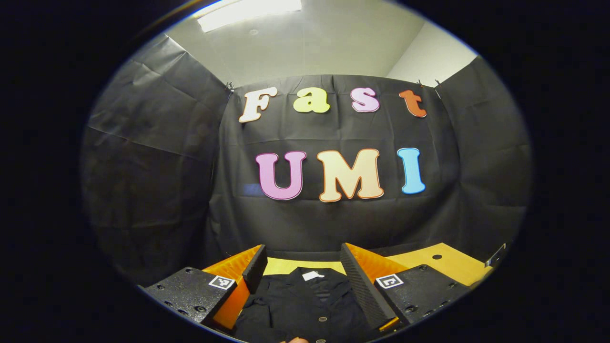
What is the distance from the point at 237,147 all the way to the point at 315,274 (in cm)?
90.9

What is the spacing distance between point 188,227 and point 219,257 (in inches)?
15.73

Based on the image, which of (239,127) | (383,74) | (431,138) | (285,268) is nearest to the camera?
(285,268)

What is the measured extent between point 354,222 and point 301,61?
2.325 meters

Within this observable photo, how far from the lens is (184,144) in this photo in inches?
23.37

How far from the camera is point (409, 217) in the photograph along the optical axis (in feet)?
2.135

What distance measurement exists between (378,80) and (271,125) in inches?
32.56

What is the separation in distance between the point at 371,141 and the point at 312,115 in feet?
1.228

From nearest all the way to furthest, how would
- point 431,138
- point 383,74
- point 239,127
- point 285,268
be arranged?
point 285,268, point 431,138, point 239,127, point 383,74

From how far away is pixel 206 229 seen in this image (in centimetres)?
75.6

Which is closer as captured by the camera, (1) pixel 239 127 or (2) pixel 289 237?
(2) pixel 289 237

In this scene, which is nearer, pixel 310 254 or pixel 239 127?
pixel 310 254

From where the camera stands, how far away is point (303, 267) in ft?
1.647

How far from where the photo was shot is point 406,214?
2.163 ft

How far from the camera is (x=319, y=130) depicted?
2.616ft

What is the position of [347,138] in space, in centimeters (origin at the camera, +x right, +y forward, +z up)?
(22.5, 76.3, 20.7)

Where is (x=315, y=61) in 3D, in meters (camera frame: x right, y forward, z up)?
(0.157, 1.601, 1.820)

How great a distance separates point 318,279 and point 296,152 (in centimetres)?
68.1

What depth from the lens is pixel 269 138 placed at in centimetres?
86.1

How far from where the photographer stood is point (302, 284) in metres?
0.383

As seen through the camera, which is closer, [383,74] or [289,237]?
[289,237]

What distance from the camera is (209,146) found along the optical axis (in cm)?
84.0

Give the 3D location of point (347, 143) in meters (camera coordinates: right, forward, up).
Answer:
(0.223, 0.759, 0.180)
